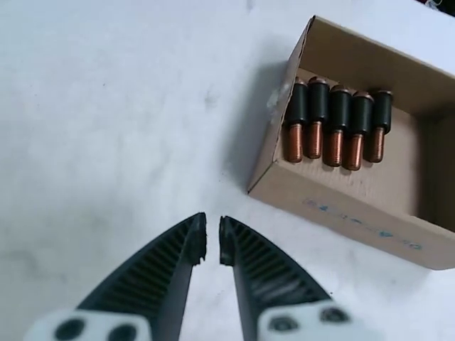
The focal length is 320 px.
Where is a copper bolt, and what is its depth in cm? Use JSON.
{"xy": [296, 128], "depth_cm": 25.1}
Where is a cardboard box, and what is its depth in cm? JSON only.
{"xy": [403, 204], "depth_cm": 25.2}
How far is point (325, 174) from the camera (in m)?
0.251
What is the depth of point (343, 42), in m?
0.266
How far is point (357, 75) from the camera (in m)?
0.285
